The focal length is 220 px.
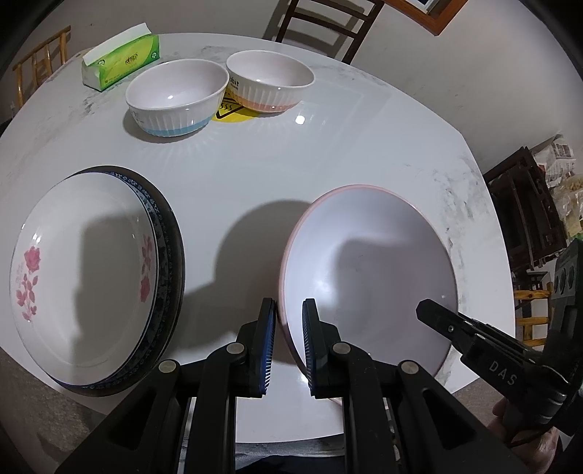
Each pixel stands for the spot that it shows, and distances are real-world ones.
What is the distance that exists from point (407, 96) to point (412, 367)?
2.270ft

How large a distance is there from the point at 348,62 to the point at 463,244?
92.4 cm

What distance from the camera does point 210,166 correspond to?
8.26 inches

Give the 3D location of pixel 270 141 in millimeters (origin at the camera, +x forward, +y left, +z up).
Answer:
(243, 24, 125)

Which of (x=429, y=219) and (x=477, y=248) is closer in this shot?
(x=429, y=219)

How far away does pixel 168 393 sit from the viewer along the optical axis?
0.051 m

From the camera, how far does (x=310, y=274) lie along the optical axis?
0.585ft

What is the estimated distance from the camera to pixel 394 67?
2.607 ft

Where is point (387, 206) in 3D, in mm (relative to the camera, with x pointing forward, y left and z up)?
(168, -79, 33)

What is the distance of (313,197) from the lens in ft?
0.763

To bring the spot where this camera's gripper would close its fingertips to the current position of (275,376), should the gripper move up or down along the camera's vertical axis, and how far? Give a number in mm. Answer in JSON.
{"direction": "down", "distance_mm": 72}

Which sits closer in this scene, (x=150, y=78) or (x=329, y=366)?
(x=329, y=366)

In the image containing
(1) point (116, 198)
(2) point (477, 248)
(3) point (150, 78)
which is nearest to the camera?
(1) point (116, 198)

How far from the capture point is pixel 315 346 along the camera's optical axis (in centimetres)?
7.9

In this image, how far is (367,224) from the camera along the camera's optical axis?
18.1cm

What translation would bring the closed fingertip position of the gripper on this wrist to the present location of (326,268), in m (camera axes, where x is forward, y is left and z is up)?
(0.059, -0.031, 0.017)

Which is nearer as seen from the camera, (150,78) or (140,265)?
(140,265)

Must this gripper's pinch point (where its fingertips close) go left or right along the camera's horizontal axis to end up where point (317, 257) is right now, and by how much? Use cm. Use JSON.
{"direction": "right", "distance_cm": 2.2}

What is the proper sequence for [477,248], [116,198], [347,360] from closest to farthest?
[347,360] → [116,198] → [477,248]

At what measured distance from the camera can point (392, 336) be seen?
0.562ft

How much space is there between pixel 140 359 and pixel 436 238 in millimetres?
243

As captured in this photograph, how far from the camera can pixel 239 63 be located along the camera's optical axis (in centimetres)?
21.7

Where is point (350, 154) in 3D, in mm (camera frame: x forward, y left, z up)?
(278, -81, 127)

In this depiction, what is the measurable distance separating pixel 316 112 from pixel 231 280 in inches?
10.60

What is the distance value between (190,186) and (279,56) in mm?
231

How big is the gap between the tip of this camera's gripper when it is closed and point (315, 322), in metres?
0.036

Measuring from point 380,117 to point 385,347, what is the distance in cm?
39.1
